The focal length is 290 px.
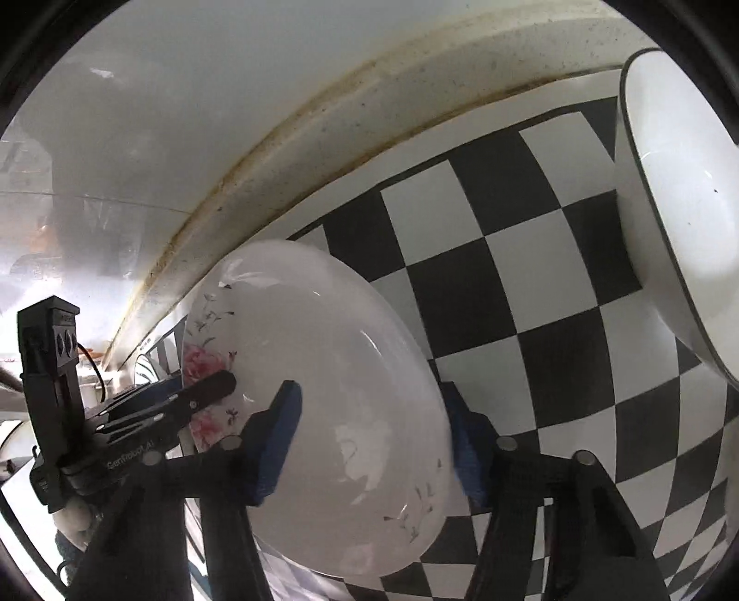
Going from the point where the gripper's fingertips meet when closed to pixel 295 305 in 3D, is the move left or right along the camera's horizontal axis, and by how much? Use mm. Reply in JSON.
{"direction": "left", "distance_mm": 41}

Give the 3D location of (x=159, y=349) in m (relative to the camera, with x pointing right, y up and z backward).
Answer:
(-0.277, -0.048, -0.302)

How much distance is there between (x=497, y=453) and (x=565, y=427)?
2.43 inches

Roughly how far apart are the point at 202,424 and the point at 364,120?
0.236 metres

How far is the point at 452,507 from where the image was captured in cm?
12.6

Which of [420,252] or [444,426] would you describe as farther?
[420,252]

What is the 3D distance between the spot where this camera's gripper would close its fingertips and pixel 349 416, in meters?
0.034

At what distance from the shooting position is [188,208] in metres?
0.154

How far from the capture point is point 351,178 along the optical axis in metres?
0.147

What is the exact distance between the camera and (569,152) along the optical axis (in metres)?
0.091

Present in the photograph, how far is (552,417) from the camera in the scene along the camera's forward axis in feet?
0.338

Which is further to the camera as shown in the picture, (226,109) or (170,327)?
(170,327)

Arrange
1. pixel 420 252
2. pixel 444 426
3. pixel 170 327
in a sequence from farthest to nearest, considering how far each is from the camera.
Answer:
pixel 170 327
pixel 420 252
pixel 444 426

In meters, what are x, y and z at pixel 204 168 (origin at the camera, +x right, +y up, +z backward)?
(-0.093, 0.082, -0.127)

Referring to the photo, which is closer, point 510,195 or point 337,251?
point 510,195

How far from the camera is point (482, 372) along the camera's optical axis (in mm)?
119

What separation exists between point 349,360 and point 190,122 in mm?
147

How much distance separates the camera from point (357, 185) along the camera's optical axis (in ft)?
0.478

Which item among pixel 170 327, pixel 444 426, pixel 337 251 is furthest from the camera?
pixel 170 327

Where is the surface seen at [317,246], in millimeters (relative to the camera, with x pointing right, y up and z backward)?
(-29, 39, -161)

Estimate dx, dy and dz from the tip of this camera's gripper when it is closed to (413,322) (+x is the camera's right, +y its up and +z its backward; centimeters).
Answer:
(2.0, 3.2, -0.6)

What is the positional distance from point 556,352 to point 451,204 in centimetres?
8.2

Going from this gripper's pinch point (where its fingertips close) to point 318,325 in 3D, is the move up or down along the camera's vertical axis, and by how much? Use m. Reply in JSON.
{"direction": "up", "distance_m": 0.030}

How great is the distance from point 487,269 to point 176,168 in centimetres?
16.9

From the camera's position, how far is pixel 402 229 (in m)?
0.135

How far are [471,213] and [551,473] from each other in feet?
0.353

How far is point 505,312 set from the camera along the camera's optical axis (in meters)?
0.113
